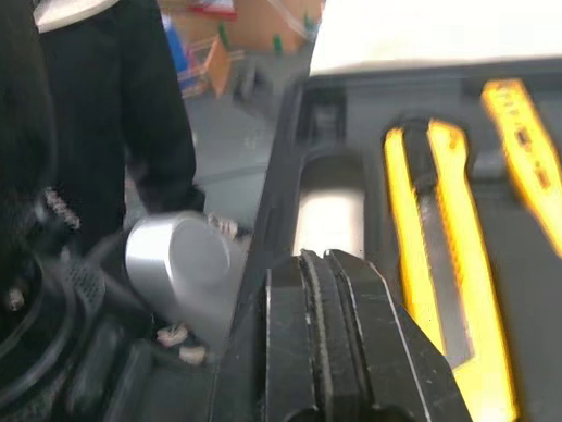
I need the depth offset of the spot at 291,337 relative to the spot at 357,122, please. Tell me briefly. Just about -0.144 meters.
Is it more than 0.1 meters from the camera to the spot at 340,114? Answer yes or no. Yes.
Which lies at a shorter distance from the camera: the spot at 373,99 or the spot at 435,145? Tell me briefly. The closer one is the spot at 435,145.
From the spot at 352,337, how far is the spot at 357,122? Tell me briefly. About 0.159 meters.
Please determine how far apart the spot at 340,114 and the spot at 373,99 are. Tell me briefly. It comes to 0.020 meters.
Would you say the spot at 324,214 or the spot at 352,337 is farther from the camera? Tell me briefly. It would be the spot at 324,214.
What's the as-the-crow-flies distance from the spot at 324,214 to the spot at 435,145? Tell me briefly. My estimate is 0.057 meters.
